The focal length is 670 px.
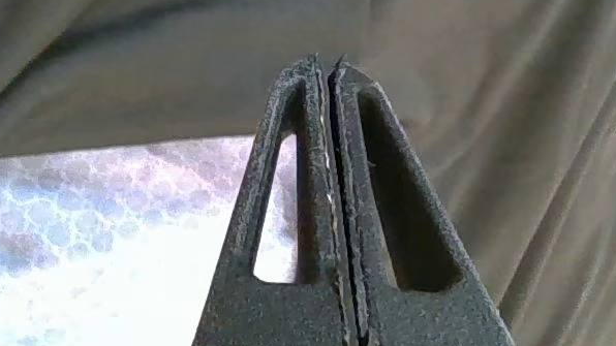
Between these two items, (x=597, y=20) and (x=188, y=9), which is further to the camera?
(x=597, y=20)

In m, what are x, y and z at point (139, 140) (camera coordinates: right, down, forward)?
(-0.048, -0.009, 0.188)

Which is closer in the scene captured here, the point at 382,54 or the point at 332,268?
the point at 332,268

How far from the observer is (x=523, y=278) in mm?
317

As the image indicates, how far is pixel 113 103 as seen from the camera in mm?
179

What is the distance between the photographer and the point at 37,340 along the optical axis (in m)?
0.209

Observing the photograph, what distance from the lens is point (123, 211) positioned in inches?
7.94

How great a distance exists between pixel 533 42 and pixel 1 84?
0.188 meters

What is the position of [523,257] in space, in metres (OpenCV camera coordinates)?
(0.096, 0.037, 0.314)

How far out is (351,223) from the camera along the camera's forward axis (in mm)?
92

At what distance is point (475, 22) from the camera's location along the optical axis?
0.240 m

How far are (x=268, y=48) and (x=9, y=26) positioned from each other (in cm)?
7.2

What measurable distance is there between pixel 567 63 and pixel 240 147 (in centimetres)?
13.4

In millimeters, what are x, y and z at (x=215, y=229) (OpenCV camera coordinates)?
(-30, 18, 220)

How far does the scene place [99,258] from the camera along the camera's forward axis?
0.205 meters

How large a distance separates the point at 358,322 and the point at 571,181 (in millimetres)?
243

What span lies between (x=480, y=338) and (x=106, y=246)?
0.147m

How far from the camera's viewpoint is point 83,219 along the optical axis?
0.646 ft

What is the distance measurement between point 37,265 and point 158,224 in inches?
1.46

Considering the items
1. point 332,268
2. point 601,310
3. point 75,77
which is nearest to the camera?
point 332,268

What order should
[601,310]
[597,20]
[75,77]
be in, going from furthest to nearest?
[601,310]
[597,20]
[75,77]

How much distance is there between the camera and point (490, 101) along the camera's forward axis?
0.859 ft

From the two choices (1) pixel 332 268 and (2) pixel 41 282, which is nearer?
(1) pixel 332 268
